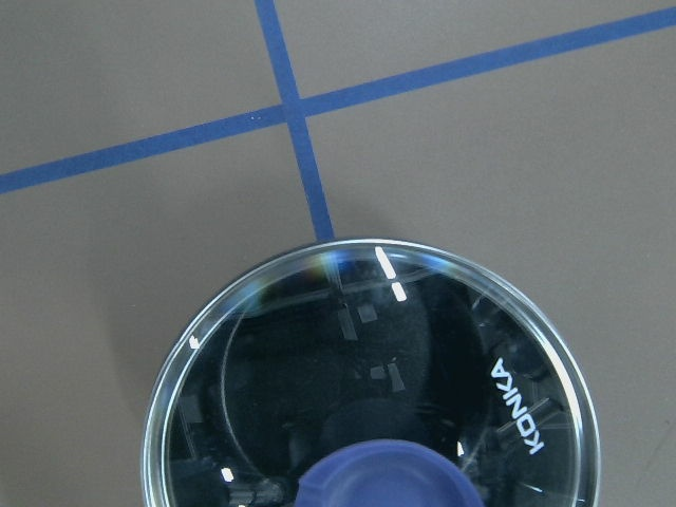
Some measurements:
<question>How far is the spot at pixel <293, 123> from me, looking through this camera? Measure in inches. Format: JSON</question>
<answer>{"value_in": 10.6}</answer>
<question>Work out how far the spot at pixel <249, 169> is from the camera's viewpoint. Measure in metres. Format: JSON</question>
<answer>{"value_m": 0.269}</answer>
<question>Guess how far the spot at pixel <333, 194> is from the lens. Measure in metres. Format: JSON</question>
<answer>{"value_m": 0.271}</answer>
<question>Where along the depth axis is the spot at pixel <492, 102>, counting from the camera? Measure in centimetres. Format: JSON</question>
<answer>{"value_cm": 26.9}</answer>
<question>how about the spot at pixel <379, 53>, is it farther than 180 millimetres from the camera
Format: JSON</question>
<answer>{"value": true}</answer>
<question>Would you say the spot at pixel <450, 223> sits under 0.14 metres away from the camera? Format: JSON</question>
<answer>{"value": false}</answer>
